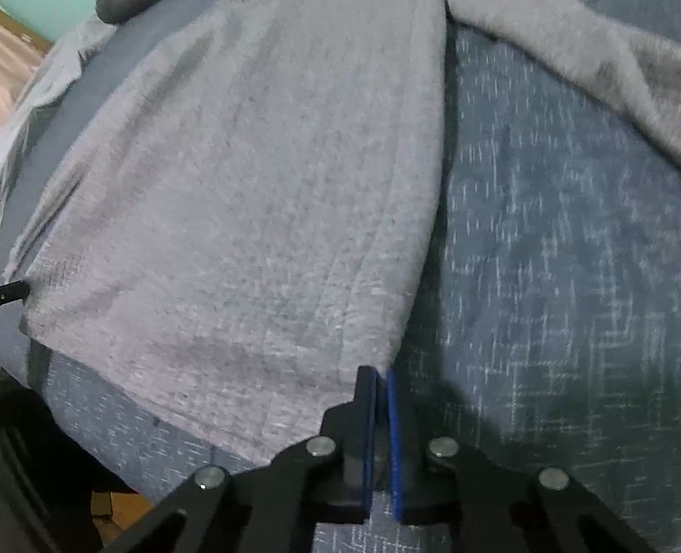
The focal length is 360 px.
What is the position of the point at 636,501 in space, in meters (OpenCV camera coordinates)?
(0.119, 0.094, 0.085)

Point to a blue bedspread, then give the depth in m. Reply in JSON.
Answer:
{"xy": [583, 294], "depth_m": 0.131}

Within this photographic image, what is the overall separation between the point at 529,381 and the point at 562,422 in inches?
0.93

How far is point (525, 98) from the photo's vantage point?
18.6 cm

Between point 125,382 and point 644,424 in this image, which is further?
point 125,382

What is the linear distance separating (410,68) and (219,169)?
163 millimetres

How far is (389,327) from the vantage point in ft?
0.502

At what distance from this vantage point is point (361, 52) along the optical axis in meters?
0.243

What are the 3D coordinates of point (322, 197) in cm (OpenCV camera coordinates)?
(-1.1, -4.6, 20.6)

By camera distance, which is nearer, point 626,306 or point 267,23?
point 626,306

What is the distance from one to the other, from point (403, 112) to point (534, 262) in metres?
0.124

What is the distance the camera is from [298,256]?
198 mm

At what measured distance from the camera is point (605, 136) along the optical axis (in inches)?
6.01

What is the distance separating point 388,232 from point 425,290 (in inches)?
1.38

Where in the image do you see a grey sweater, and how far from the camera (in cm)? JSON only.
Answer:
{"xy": [265, 167], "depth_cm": 23.8}

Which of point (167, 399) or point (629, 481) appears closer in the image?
point (629, 481)

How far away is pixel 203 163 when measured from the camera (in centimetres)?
27.5

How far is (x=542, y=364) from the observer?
0.129 meters

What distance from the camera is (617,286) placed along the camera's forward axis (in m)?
0.125
